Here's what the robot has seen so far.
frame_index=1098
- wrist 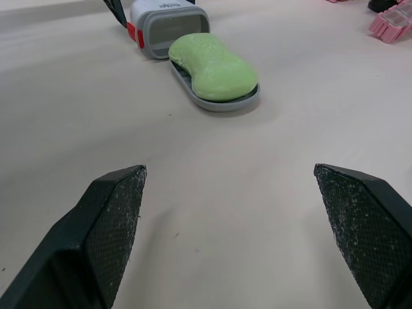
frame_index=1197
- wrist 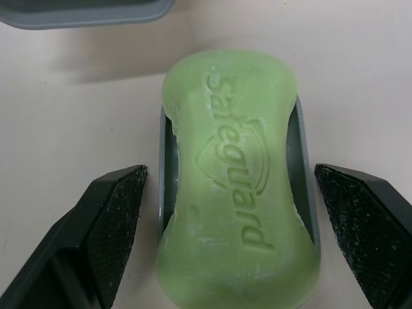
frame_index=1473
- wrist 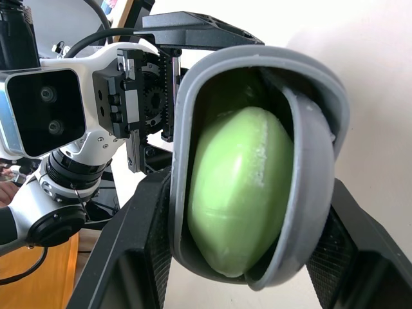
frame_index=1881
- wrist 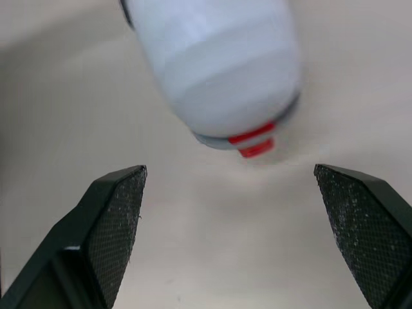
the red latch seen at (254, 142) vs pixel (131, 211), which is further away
the red latch seen at (254, 142)
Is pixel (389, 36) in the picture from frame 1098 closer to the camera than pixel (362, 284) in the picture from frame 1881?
no
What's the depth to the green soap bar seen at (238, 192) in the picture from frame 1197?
7.1 centimetres
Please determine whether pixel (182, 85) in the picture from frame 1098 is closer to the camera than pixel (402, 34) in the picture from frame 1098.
yes
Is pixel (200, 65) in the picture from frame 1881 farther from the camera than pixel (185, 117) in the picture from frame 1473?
yes
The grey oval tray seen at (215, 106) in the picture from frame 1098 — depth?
18.8 centimetres
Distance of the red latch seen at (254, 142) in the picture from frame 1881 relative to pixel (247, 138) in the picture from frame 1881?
0.5 centimetres
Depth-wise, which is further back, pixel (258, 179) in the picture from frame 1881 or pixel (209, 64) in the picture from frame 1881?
pixel (258, 179) in the picture from frame 1881
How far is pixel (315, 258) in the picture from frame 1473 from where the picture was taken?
7.2 centimetres
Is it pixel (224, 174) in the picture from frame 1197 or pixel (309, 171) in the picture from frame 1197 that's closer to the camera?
pixel (224, 174) in the picture from frame 1197
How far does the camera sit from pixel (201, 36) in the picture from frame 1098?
22.2 centimetres
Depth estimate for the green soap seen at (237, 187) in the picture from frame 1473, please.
5.6 centimetres
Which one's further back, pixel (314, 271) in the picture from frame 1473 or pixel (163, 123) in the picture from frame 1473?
pixel (163, 123) in the picture from frame 1473
